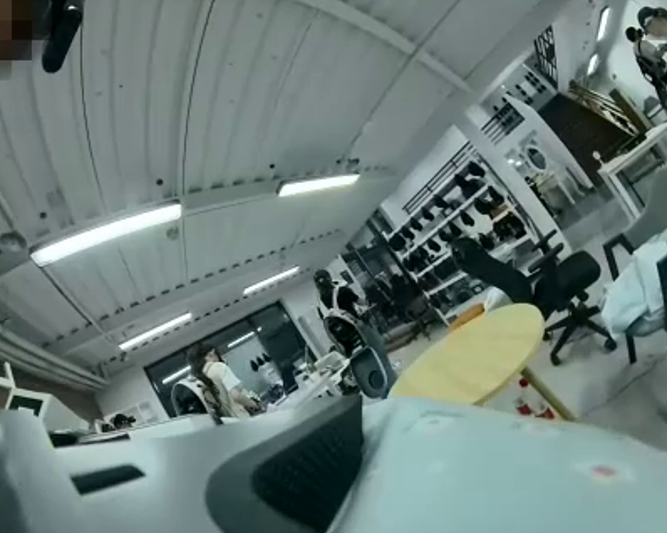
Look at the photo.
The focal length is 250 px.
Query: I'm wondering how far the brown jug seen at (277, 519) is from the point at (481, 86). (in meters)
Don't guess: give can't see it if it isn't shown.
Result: can't see it
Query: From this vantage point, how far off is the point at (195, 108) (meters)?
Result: 1.65
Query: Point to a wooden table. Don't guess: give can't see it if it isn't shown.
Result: (475, 349)
